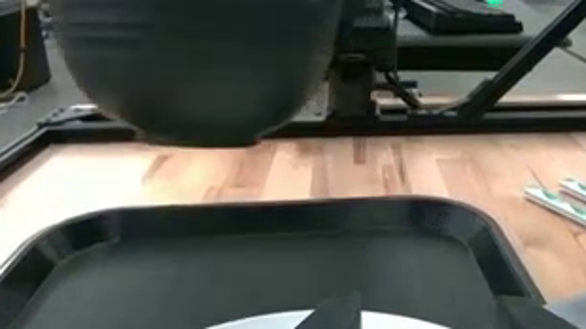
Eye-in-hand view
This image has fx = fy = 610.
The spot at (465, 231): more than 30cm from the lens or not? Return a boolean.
true
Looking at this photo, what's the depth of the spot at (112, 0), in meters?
0.274m
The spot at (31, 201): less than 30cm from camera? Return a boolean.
false
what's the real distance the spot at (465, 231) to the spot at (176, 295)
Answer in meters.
0.225m
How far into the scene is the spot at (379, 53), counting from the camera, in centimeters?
72.0cm
